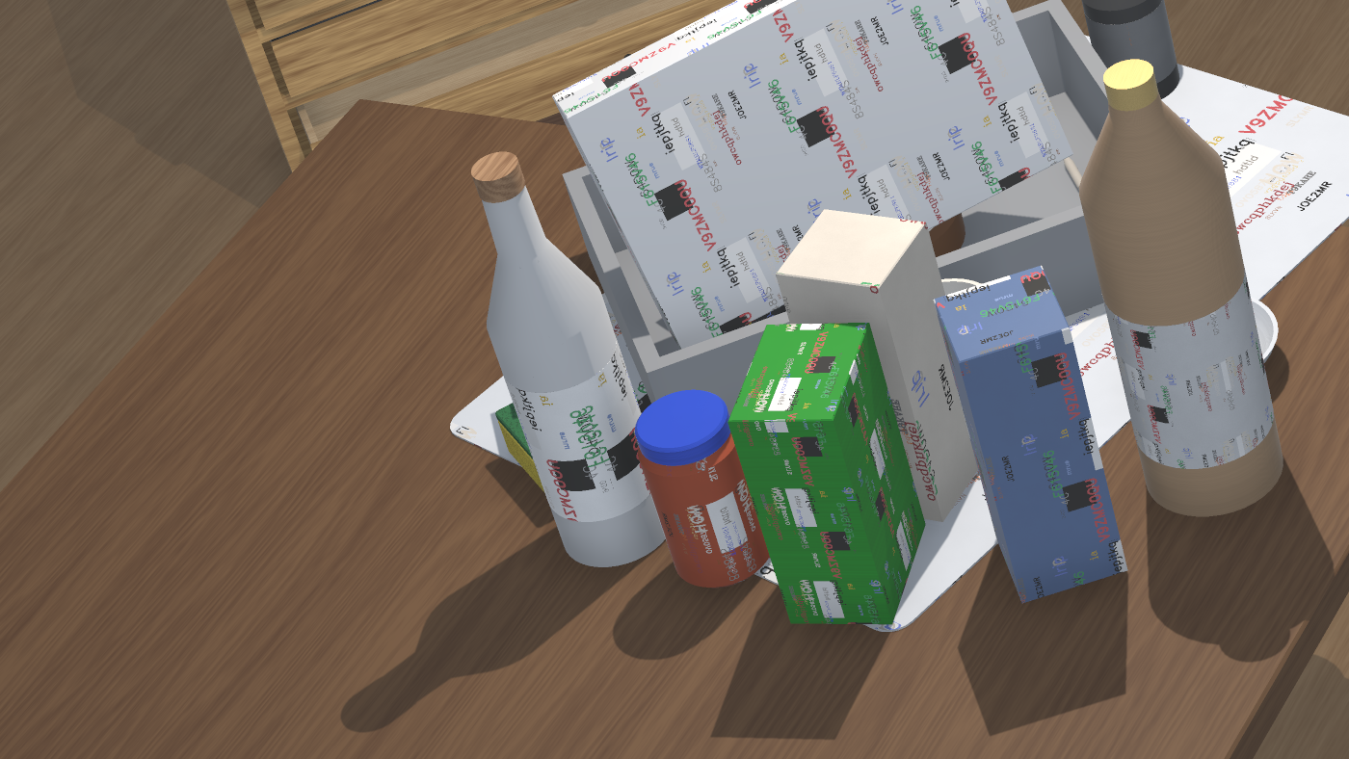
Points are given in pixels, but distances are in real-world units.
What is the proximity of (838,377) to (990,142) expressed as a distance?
311 millimetres

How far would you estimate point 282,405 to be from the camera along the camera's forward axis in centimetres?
278.1

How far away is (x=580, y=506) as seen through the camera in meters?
2.52

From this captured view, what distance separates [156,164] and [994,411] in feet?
7.30

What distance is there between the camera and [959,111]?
8.515 feet

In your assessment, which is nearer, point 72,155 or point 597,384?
point 597,384

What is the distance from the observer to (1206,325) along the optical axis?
2351 mm

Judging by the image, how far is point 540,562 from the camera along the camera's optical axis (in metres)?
2.57

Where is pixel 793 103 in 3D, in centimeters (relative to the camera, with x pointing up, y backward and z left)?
(18.2, -256.8, -7.9)

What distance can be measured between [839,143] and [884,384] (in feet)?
0.75

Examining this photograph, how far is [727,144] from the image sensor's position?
101.11 inches

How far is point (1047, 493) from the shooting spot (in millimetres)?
2371

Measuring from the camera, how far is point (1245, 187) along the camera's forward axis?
106.11 inches

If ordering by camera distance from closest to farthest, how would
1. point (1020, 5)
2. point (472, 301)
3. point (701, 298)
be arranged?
1. point (701, 298)
2. point (472, 301)
3. point (1020, 5)

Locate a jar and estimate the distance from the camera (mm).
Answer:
(700, 489), 2445 mm

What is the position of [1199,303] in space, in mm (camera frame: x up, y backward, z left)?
(46, -2341, -316)

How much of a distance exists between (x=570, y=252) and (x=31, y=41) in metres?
2.00

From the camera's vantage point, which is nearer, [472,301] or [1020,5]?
[472,301]
